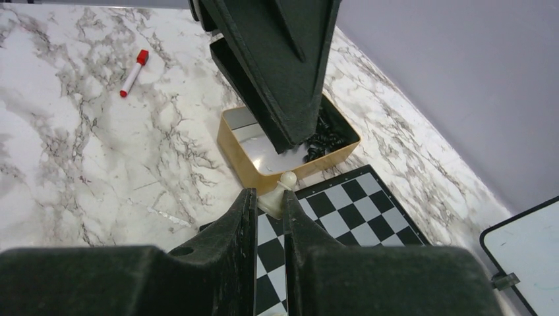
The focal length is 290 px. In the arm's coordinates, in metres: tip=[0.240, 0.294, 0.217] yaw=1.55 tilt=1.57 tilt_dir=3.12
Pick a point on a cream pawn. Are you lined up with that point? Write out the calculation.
Cream pawn: at (279, 189)
Going straight down, the gripper lands at: (271, 195)
Error right in the image ≈ 0.002 m
Error up in the image ≈ -0.001 m
Image right, in the arm's axes = (cos(yaw), sin(yaw)) = (cos(1.55), sin(1.55)) = (0.021, 1.000)
Image up, in the arm's axes = (-sin(yaw), cos(yaw)) = (-1.000, 0.021)
Move = error right × image right + error up × image up = 0.002 × (0.021, 1.000) + (-0.001) × (-1.000, 0.021) = (0.001, 0.002) m
Goal = tip + move = (0.240, 0.294) + (0.001, 0.002) = (0.241, 0.296) m
Length of the move = √(0.001² + 0.002²) = 0.002 m
Lined up (within 0.02 m)? 0.002 < 0.02, so yes
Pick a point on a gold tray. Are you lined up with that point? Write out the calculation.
Gold tray: at (238, 157)
Going straight down, the gripper lands at: (271, 195)
Error right in the image ≈ 0.003 m
Error up in the image ≈ 0.159 m
Image right, in the arm's axes = (cos(yaw), sin(yaw)) = (cos(1.55), sin(1.55)) = (0.021, 1.000)
Image up, in the arm's axes = (-sin(yaw), cos(yaw)) = (-1.000, 0.021)
Move = error right × image right + error up × image up = 0.003 × (0.021, 1.000) + 0.159 × (-1.000, 0.021) = (-0.159, 0.006) m
Goal = tip + move = (0.240, 0.294) + (-0.159, 0.006) = (0.081, 0.300) m
Length of the move = √((-0.159)² + 0.006²) = 0.159 m
Lined up (within 0.02 m)? 0.159 ≥ 0.02, so no
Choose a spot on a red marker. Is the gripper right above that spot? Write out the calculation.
Red marker: at (134, 74)
Going straight down, the gripper lands at: (271, 195)
Error right in the image ≈ -0.168 m
Error up in the image ≈ 0.298 m
Image right, in the arm's axes = (cos(yaw), sin(yaw)) = (cos(1.55), sin(1.55)) = (0.021, 1.000)
Image up, in the arm's axes = (-sin(yaw), cos(yaw)) = (-1.000, 0.021)
Move = error right × image right + error up × image up = -0.168 × (0.021, 1.000) + 0.298 × (-1.000, 0.021) = (-0.302, -0.162) m
Goal = tip + move = (0.240, 0.294) + (-0.302, -0.162) = (-0.062, 0.132) m
Length of the move = √((-0.302)² + (-0.162)²) = 0.343 m
Lined up (within 0.02 m)? 0.343 ≥ 0.02, so no
